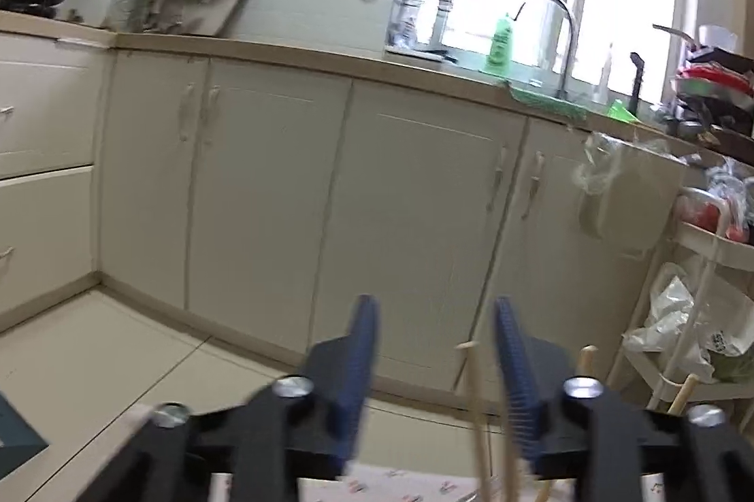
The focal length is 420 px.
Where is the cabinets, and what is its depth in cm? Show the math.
Location: (402, 202)
Endpoints: (326, 227), (488, 263)
Size in the image = sqrt((488 - 326)^2 + (263 - 227)^2) = 166 px
Physical size ≈ 36.7 cm
Depth = focal length * physical size / size in the image = 420 * 36.7 / 166 = 92.9 cm
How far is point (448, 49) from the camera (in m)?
1.450
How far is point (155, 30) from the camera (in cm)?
120.6
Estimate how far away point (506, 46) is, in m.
1.377
